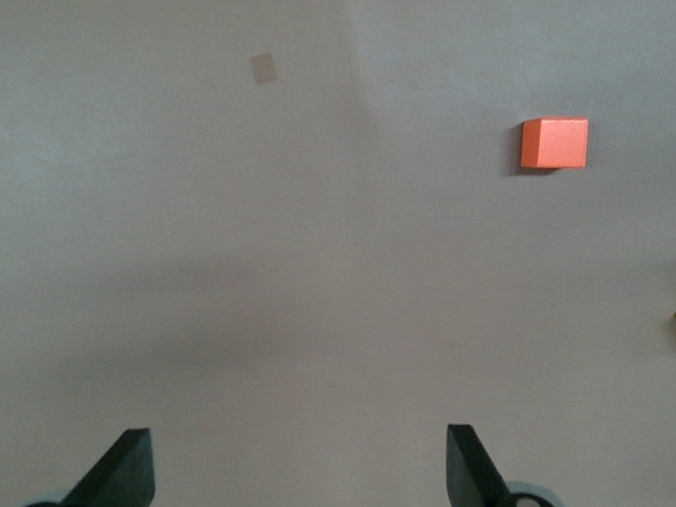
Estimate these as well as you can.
the red block at 553,139 range from camera = 19.4 inches
the red block at 553,139 left or right of hand = Right
